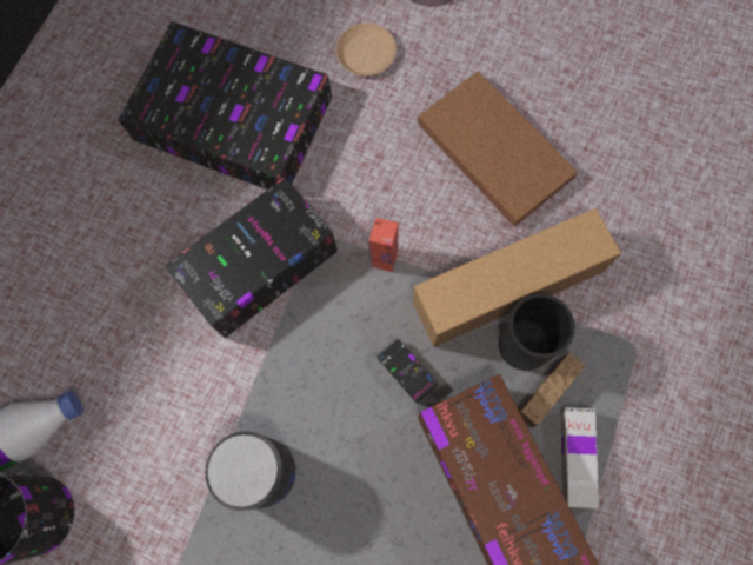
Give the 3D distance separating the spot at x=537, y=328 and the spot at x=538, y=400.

Approximately 91 millimeters.

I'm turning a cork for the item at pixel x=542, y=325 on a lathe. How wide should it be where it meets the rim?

Approximately 59 millimeters.

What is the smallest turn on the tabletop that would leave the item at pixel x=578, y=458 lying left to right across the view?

Approximately 87 degrees.

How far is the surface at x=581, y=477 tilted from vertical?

Approximately 90 degrees.

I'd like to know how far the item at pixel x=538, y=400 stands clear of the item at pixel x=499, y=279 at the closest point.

Approximately 70 millimeters.

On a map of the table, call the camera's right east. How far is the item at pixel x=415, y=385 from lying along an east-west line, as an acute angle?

Approximately 49 degrees.

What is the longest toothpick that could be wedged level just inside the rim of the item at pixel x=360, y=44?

Approximately 75 millimeters.

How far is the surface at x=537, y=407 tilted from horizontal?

Approximately 0 degrees.

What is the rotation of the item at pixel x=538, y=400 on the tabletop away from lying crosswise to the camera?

Approximately 49 degrees.

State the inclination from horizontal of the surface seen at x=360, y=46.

Approximately 0 degrees.

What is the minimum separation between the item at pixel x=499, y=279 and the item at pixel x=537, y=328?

Approximately 7 millimeters.

